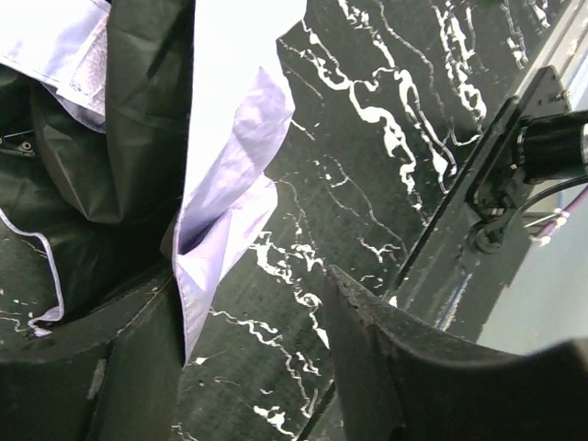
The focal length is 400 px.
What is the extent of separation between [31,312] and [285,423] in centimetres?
17.3

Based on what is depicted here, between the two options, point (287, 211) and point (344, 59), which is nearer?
point (287, 211)

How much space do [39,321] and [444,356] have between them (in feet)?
0.607

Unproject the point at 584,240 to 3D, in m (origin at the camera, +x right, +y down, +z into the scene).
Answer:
(0.356, 0.024, 0.514)

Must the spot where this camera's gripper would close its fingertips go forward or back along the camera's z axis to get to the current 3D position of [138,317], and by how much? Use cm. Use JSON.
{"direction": "back", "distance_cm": 5.9}

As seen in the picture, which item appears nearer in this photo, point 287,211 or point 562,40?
point 287,211

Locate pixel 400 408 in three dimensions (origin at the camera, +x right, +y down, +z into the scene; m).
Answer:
(0.018, 0.033, 0.070)

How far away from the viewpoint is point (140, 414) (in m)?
0.086

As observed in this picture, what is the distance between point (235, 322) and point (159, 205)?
0.117 metres

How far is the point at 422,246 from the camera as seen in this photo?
1.120 ft

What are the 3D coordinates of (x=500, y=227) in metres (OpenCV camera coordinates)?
(0.196, 0.007, 0.395)

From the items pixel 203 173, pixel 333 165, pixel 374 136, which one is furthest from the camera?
pixel 374 136

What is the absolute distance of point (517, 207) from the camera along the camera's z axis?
410 millimetres

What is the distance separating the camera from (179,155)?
134mm

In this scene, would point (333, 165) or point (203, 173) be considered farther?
point (333, 165)

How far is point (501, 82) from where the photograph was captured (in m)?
0.401

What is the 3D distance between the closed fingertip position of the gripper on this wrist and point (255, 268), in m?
0.101

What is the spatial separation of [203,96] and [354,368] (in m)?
0.079

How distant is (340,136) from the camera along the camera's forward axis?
286mm

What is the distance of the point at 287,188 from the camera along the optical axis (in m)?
0.260

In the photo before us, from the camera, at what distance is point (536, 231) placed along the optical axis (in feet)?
1.457

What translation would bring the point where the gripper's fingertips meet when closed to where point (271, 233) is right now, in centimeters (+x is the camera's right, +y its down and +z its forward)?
(0.0, -1.1, 10.6)

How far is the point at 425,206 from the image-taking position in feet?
1.119

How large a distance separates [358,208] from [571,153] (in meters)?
0.215

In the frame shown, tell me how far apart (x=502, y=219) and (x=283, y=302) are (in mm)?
249

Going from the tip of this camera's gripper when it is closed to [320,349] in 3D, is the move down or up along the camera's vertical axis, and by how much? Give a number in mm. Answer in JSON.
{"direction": "down", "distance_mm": 71}

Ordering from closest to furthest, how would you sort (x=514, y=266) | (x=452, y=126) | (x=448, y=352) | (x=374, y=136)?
(x=448, y=352) → (x=374, y=136) → (x=452, y=126) → (x=514, y=266)
